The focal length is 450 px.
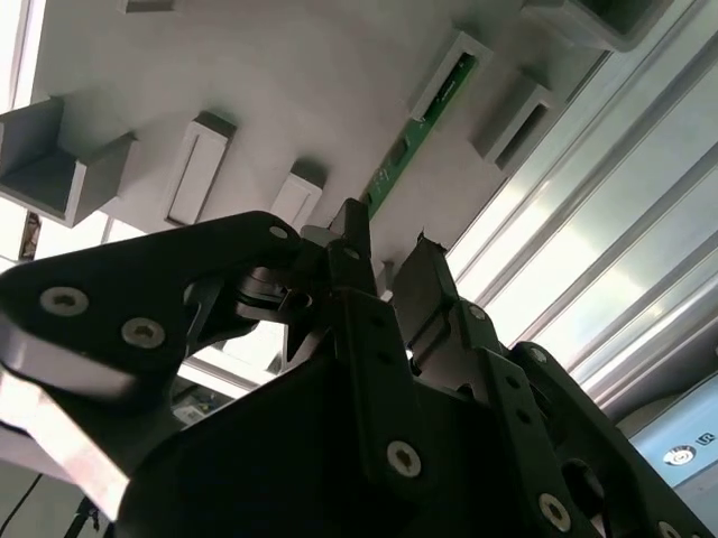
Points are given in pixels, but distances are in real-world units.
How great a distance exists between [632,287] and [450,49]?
0.564ft

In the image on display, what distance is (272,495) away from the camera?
60mm

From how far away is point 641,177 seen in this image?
0.213 metres

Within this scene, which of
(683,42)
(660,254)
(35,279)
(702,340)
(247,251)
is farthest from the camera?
(702,340)

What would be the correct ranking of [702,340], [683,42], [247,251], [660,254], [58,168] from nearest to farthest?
[247,251] < [683,42] < [58,168] < [660,254] < [702,340]

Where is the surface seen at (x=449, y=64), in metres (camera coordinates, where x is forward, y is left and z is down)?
(0.165, -0.034, -0.075)

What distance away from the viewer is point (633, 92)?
0.633 feet

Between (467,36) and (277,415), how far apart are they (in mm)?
149

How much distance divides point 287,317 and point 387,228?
0.402ft

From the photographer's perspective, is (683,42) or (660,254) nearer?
(683,42)

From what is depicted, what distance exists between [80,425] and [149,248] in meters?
0.036

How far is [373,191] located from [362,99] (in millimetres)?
41

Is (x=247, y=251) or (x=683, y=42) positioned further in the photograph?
(x=683, y=42)

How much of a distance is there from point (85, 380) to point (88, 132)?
18.4 cm

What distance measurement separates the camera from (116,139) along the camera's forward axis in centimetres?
19.9

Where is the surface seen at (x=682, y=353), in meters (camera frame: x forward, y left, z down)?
(0.270, -0.200, 0.054)

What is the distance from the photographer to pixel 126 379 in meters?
0.063

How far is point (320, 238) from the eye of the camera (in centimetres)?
12.9

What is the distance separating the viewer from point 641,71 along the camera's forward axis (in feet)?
0.618

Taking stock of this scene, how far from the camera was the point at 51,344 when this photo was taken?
0.201ft

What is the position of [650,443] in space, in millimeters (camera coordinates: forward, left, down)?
(260, -173, 105)

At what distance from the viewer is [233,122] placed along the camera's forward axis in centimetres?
20.0

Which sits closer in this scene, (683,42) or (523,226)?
(683,42)
